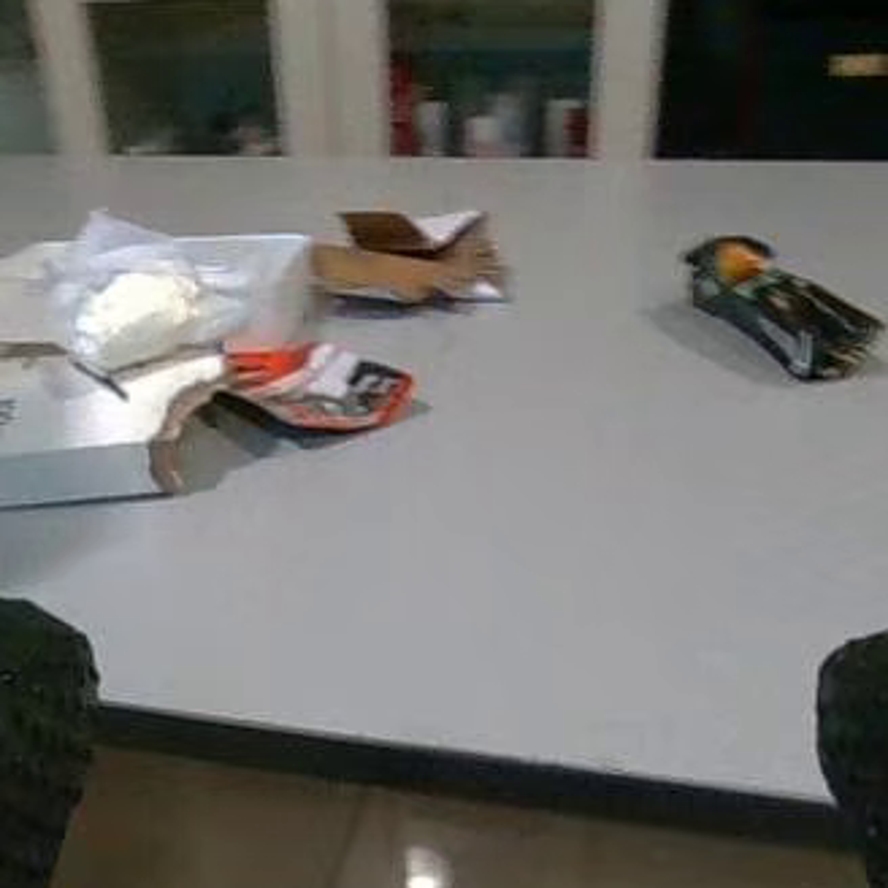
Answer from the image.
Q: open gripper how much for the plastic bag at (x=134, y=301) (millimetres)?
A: About 69 mm across.
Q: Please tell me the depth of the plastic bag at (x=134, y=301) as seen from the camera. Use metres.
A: 0.410 m.
